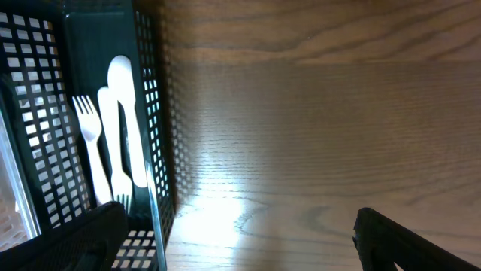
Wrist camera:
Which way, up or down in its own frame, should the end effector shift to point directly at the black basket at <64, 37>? up
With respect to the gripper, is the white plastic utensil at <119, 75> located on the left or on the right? left
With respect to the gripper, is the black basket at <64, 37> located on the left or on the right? left
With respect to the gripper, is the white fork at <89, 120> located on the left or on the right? left
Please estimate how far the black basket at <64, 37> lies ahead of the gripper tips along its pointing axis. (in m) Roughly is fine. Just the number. 0.21
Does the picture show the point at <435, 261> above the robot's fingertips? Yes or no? no
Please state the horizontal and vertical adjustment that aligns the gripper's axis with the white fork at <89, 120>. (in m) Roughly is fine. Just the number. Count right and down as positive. -0.18, 0.03
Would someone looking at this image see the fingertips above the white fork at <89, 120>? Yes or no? no
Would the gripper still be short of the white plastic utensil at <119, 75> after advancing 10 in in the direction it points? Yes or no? no
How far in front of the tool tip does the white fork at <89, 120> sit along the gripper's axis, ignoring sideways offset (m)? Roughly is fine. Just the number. 0.19
